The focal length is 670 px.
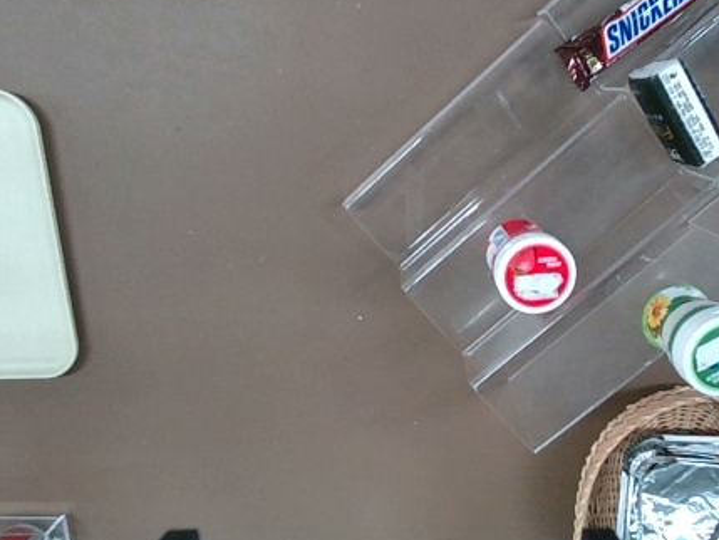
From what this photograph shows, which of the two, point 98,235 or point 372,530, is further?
point 372,530

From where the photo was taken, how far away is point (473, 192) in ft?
1.89

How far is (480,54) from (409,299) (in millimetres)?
218

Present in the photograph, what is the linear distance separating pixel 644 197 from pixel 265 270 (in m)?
0.34

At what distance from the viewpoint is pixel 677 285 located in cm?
46.8

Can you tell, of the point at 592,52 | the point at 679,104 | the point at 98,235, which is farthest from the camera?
the point at 98,235

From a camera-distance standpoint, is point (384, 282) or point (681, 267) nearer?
point (681, 267)

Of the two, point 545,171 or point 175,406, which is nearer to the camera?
point 545,171

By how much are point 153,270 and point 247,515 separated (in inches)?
10.36

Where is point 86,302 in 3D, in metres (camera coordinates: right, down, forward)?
(-0.244, 0.031, 0.634)

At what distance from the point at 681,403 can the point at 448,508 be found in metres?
0.25

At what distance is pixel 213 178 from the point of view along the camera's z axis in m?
0.59

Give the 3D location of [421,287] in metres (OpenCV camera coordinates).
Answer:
(0.055, 0.016, 0.591)

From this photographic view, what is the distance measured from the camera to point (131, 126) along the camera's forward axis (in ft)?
1.93

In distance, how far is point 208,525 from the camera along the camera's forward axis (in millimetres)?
697

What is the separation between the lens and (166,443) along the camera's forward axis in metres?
0.67

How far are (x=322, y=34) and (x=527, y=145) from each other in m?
0.19

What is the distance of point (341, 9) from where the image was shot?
55.2 cm

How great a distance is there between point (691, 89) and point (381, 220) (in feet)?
0.90

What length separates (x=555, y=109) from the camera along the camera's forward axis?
556mm

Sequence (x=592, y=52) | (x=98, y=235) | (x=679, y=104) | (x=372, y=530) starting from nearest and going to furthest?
(x=679, y=104) → (x=592, y=52) → (x=98, y=235) → (x=372, y=530)

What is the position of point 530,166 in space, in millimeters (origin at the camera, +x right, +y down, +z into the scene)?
(148, -90, 568)

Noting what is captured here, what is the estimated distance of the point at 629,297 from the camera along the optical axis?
52.5 cm
